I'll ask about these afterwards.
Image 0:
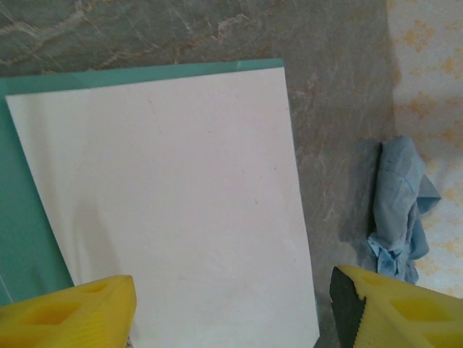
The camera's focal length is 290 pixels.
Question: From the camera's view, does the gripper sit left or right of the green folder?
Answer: right

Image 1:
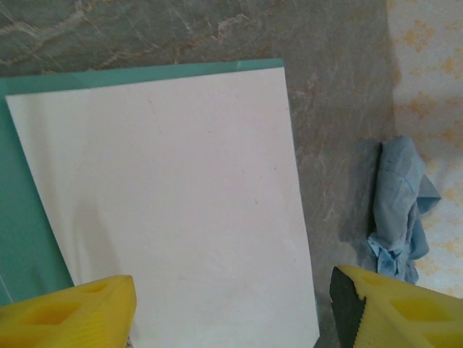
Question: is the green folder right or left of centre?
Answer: left

